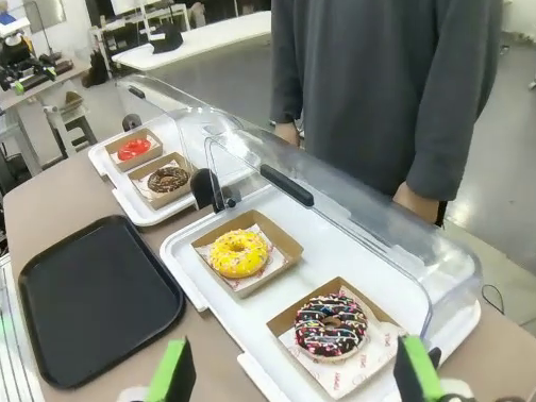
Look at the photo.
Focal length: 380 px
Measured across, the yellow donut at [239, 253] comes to 9.1 cm.
